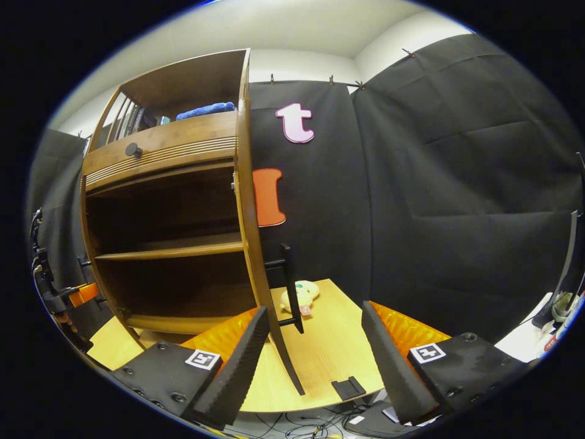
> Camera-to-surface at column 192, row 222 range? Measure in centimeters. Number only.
76.1
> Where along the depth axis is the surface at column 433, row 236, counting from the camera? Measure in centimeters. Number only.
69.1
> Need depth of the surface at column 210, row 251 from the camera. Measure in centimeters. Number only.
44.9
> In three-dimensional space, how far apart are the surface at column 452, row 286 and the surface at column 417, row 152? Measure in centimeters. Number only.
71.7
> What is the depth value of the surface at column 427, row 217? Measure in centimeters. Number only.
72.3
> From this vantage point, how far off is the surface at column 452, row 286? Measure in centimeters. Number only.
56.9
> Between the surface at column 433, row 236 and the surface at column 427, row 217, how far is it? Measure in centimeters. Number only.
10.6
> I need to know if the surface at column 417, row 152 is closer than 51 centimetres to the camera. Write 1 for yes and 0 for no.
0
